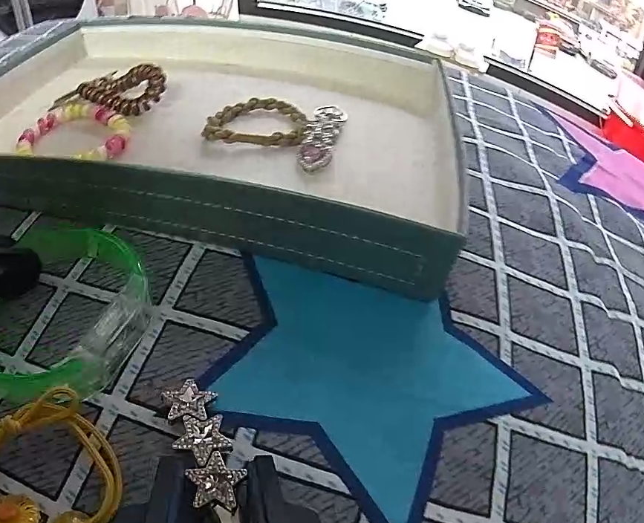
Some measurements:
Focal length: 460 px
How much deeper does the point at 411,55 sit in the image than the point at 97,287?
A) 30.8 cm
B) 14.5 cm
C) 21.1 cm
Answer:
B)
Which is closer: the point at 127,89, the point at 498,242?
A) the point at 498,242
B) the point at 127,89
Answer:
A)
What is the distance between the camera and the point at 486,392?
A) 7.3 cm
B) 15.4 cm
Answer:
B)
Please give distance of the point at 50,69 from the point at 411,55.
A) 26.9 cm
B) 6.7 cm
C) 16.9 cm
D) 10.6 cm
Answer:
A)
